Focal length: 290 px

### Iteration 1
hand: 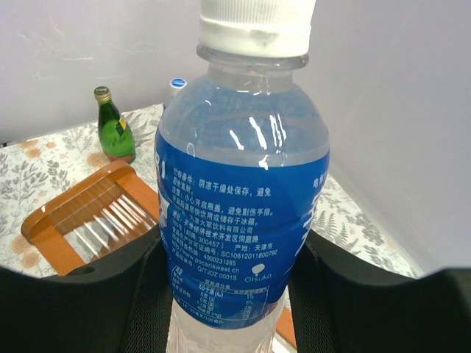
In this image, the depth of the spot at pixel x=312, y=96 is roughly 0.716 m.
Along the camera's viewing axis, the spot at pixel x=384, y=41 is 0.514 m out.
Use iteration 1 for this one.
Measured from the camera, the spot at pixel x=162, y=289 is 0.104 m away.
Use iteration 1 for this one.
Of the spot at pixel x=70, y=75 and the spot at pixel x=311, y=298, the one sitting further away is the spot at pixel x=70, y=75.

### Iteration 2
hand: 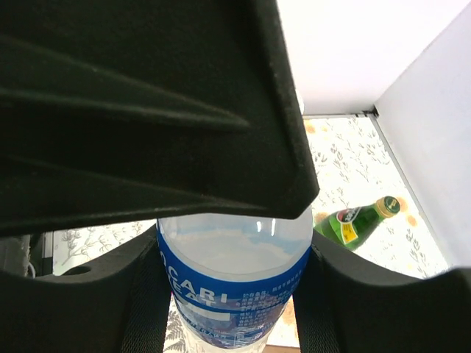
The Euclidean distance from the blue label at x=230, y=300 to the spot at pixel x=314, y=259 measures 0.030 m.

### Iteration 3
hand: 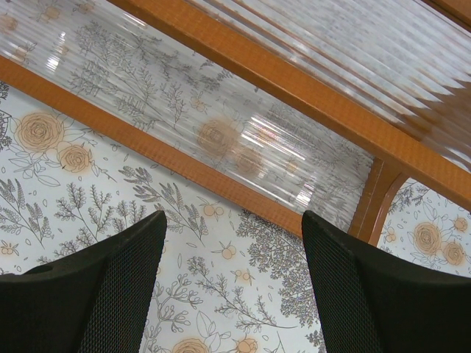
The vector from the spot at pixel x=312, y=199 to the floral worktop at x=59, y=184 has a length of 0.259 m.
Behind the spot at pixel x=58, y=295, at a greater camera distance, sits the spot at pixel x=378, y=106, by 0.296 m.
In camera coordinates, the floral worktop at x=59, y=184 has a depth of 0.271 m.
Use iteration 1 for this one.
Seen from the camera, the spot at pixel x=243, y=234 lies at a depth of 0.080 m.
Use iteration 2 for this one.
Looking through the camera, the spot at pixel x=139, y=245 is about 0.096 m away.
